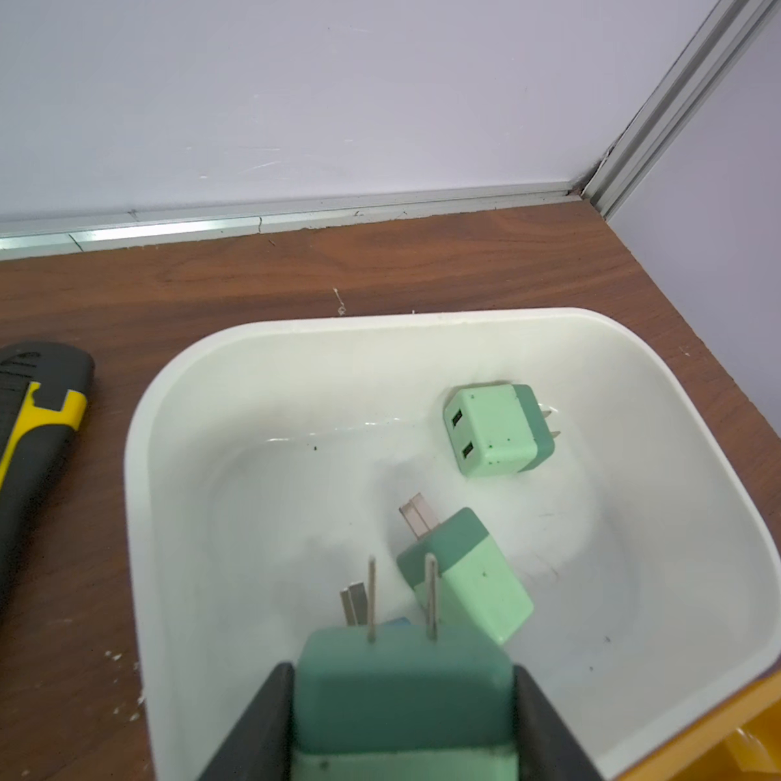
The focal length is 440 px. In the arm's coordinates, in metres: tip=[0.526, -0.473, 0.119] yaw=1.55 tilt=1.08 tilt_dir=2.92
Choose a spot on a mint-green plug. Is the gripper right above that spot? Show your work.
Mint-green plug: pixel (403, 706)
Going straight down, the gripper lands at: (396, 674)
Error right in the picture ≈ -0.006 m
Error up in the picture ≈ -0.006 m
Picture right, in the arm's axes = (cos(yaw), sin(yaw)) = (cos(1.55), sin(1.55)) = (0.021, 1.000)
Picture up, in the arm's axes = (-sin(yaw), cos(yaw)) = (-1.000, 0.021)
Move = error right · picture right + error up · picture up = -0.006 · (0.021, 1.000) + (-0.006) · (-1.000, 0.021) = (0.006, -0.006) m
New position = tip + move = (0.526, -0.473) + (0.006, -0.006) = (0.532, -0.479) m
Length of the move = √(0.006² + (-0.006)²) = 0.008 m
Lined up (within 0.02 m)? 0.008 < 0.02, so yes
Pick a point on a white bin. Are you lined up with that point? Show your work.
White bin: pixel (175, 420)
Going straight down, the gripper lands at: (396, 674)
Error right in the picture ≈ -0.062 m
Error up in the picture ≈ 0.070 m
Picture right, in the arm's axes = (cos(yaw), sin(yaw)) = (cos(1.55), sin(1.55)) = (0.021, 1.000)
Picture up, in the arm's axes = (-sin(yaw), cos(yaw)) = (-1.000, 0.021)
Move = error right · picture right + error up · picture up = -0.062 · (0.021, 1.000) + 0.070 · (-1.000, 0.021) = (-0.071, -0.061) m
New position = tip + move = (0.526, -0.473) + (-0.071, -0.061) = (0.455, -0.534) m
Length of the move = √((-0.071)² + (-0.061)²) = 0.094 m
Lined up (within 0.02 m)? 0.094 ≥ 0.02, so no
